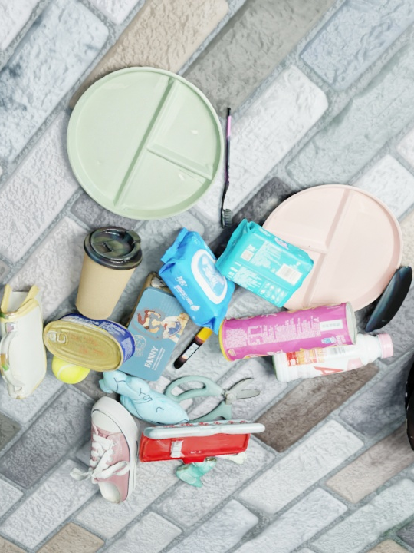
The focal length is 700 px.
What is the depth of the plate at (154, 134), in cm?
103.2
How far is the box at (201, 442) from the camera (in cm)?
122.4
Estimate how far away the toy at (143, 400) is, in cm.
122.6
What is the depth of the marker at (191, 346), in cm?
120.2
